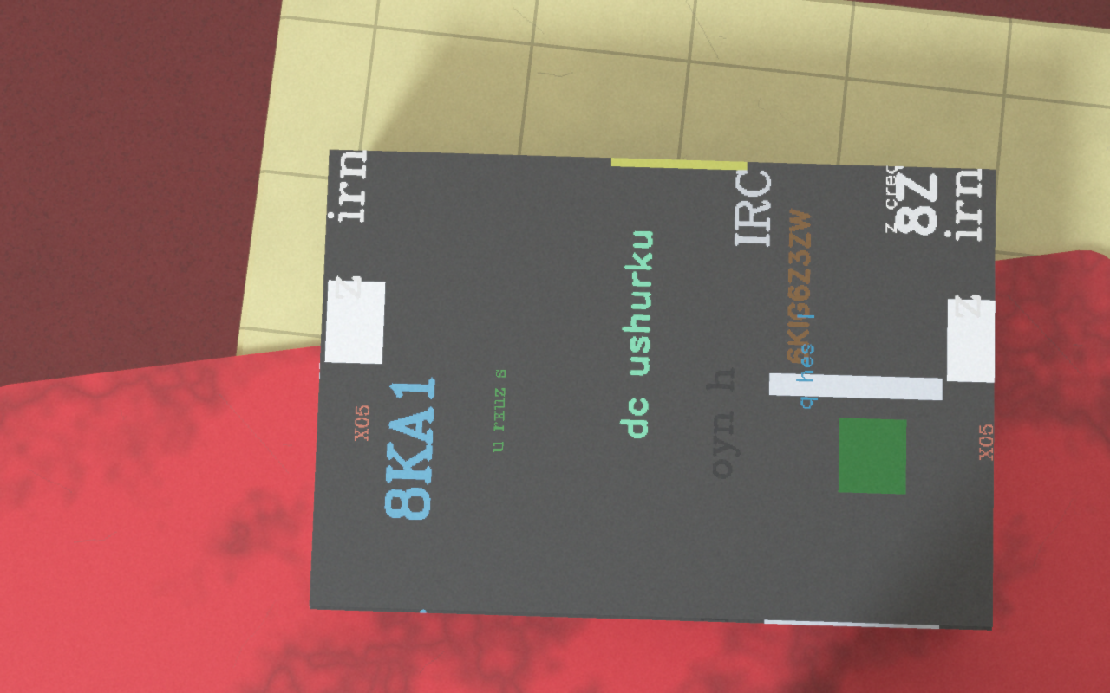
- Please work out how wide the book is. Measure in cm. A rough figure will do.
= 13
- What depth would a depth sensor at the camera report for the book (cm)? A rough figure will do.
= 51
- Check the length of the book. Measure in cm. A rough figure will do.
= 18
